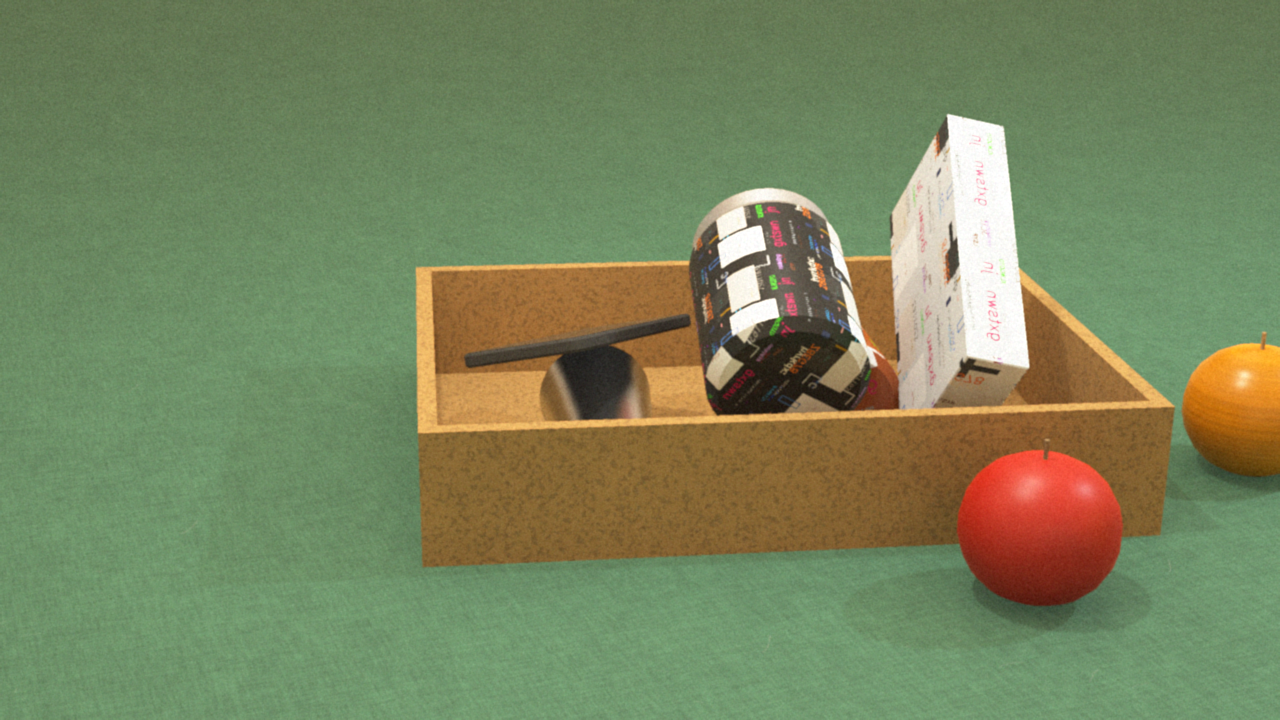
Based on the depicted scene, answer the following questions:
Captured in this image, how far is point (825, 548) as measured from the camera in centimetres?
96.7

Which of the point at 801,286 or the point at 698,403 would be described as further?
the point at 698,403

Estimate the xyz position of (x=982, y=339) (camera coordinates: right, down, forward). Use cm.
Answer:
(18.3, -1.1, 96.7)

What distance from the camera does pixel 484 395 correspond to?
3.860 ft

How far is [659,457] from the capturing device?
0.938m

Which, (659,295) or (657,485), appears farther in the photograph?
(659,295)

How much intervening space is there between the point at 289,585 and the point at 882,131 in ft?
3.948

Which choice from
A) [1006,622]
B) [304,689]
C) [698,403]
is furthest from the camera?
[698,403]

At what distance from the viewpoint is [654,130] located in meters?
1.972

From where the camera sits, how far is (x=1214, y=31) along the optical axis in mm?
2666

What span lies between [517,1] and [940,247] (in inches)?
77.23

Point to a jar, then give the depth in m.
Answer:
(775, 309), 0.948 m

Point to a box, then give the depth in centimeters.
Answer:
(958, 274), 99.5 centimeters

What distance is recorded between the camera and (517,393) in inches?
46.49

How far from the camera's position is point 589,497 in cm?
94.0

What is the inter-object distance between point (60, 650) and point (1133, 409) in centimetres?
55.7

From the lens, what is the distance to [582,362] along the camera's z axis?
105.0cm

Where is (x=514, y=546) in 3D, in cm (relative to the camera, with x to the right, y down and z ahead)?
(-6.5, 9.7, 94.4)

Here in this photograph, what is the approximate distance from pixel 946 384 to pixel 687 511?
159mm
